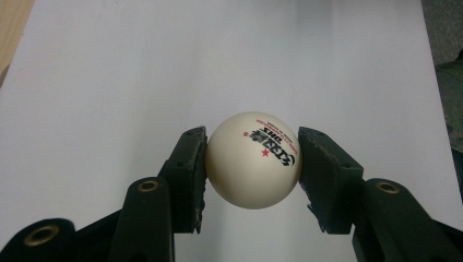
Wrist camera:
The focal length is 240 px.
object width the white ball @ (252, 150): 3 centimetres
